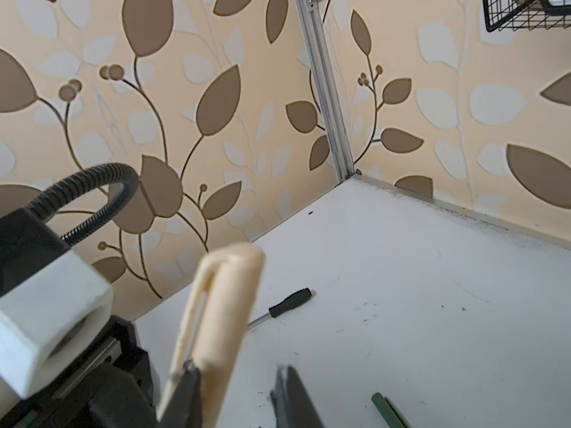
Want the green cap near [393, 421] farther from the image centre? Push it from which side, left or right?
Left.
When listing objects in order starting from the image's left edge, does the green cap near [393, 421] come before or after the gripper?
After.
